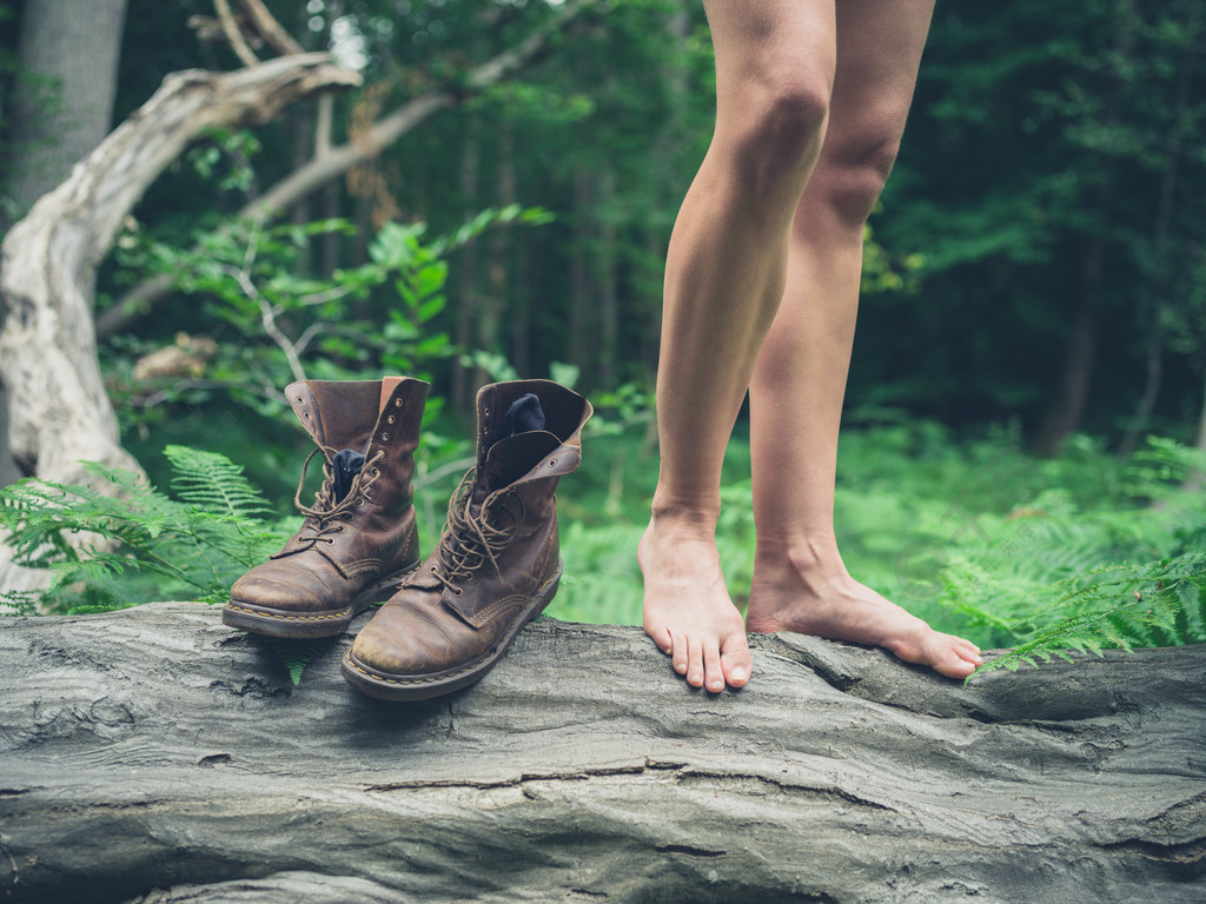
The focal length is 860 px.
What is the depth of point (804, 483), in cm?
87.2
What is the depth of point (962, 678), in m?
0.81
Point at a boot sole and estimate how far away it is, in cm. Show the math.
Pixel: (450, 678)
Edges: (368, 695), (556, 593)
Span in the image = √((556 - 368)² + (695 - 593)²) = 214 px
Actual span ≈ 17.3 cm
Distance from the camera = focal length × actual span / span in the image = 860 × 17.3 / 214 = 69.5 cm
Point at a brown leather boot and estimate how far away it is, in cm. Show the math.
Pixel: (481, 551)
Edges: (403, 698), (567, 390)
Span in the image = √((567 - 403)² + (698 - 390)²) = 349 px
Actual span ≈ 31.0 cm
Distance from the camera = focal length × actual span / span in the image = 860 × 31.0 / 349 = 76.4 cm
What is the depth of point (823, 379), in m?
0.88
